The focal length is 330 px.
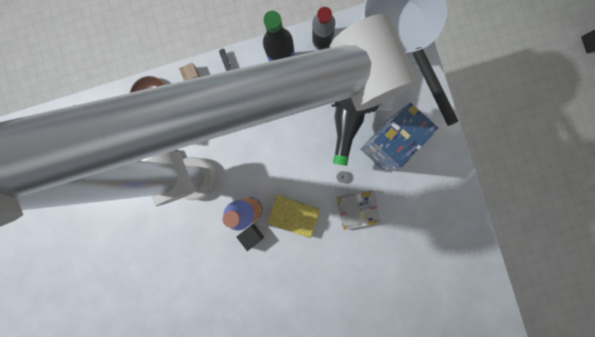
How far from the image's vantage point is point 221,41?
1.481 meters

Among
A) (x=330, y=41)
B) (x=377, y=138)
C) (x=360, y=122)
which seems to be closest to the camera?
(x=377, y=138)

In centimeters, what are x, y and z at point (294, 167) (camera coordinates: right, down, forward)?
(-0.7, -0.2, 77.7)

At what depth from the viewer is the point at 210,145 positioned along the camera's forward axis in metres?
0.787

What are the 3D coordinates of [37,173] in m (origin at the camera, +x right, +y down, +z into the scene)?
(-0.191, 0.003, 0.243)

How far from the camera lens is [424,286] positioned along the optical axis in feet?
2.484

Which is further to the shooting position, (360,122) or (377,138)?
(360,122)

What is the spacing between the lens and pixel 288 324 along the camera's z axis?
768 mm

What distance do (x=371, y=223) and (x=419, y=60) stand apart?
0.359 meters

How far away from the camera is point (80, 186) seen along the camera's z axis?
0.347 metres

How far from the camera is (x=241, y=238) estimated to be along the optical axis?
0.736 meters

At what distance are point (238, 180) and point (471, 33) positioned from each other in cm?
126.4

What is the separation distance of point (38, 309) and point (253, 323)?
519 millimetres

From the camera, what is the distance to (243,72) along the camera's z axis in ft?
1.010

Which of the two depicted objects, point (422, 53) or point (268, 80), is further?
point (422, 53)

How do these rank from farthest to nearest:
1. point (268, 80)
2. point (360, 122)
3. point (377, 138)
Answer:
1. point (360, 122)
2. point (377, 138)
3. point (268, 80)

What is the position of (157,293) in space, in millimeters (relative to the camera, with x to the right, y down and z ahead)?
(-331, 295, 783)

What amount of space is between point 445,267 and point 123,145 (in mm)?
728

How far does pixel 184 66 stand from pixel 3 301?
71.6 cm

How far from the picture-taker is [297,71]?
321 millimetres

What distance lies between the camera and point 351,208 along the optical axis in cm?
74.1

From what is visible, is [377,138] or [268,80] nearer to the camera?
[268,80]

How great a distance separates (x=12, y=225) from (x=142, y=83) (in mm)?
467
